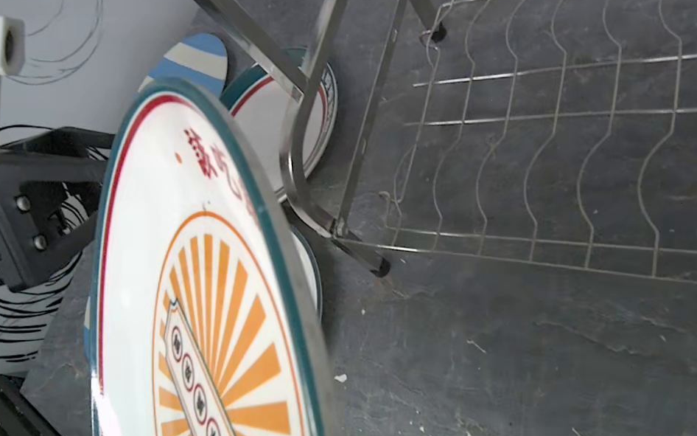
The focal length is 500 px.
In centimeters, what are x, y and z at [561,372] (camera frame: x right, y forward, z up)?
(14.0, 32.7, -9.6)

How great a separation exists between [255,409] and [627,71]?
1.216ft

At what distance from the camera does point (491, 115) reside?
0.42 metres

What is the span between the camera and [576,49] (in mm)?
406

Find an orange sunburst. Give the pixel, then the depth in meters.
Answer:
(200,376), 0.163 meters

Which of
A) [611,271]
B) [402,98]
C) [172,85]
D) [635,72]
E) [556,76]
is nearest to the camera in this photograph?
[172,85]

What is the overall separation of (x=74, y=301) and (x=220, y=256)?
61.6cm

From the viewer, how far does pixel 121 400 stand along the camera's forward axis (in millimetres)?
208

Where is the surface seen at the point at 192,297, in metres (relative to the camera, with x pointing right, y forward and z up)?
(-0.052, 0.164, -0.025)

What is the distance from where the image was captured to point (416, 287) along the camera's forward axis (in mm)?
403

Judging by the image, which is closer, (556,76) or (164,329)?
(164,329)

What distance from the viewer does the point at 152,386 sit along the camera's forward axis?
193 mm

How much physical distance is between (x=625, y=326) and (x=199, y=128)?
0.981ft

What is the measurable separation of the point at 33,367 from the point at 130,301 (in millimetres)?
593

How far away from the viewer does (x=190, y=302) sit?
16.5 cm

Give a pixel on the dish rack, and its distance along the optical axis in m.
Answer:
(645,99), 0.362 m

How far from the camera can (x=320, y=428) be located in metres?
0.08

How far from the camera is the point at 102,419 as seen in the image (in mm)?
214

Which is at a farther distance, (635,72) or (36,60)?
(36,60)
